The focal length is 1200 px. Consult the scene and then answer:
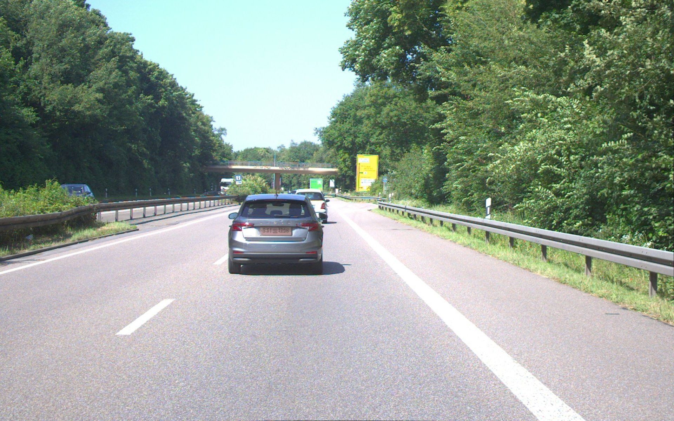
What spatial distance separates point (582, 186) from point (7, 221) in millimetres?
12973

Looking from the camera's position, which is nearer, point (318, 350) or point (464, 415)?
point (464, 415)

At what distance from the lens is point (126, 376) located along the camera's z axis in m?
9.75

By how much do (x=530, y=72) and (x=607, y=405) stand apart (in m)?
23.3

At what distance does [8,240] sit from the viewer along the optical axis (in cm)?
2837

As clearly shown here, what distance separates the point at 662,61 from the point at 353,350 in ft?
31.9

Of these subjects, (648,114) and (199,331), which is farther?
(648,114)

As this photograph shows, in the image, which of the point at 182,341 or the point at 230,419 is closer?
the point at 230,419

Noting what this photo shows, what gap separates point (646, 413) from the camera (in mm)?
8281

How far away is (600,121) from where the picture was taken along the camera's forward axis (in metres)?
25.6

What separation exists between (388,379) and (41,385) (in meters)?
2.74

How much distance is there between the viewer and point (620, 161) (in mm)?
23747

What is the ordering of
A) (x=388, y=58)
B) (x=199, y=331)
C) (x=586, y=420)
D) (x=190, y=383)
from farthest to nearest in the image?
1. (x=388, y=58)
2. (x=199, y=331)
3. (x=190, y=383)
4. (x=586, y=420)

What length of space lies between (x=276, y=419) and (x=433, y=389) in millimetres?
1690

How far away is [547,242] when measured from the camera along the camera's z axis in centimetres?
2770

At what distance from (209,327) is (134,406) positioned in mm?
4842

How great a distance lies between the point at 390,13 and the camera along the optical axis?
51.6 metres

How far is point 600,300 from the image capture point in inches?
652

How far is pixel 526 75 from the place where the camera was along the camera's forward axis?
31007 mm

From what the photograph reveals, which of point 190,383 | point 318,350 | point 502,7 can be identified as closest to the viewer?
point 190,383

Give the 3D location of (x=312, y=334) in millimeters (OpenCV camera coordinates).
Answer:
(-231, 1336, 12615)

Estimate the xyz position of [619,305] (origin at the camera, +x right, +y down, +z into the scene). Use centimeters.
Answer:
(374, 130, 1578)

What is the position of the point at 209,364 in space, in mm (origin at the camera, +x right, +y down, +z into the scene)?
(-1096, 1377, 10550)
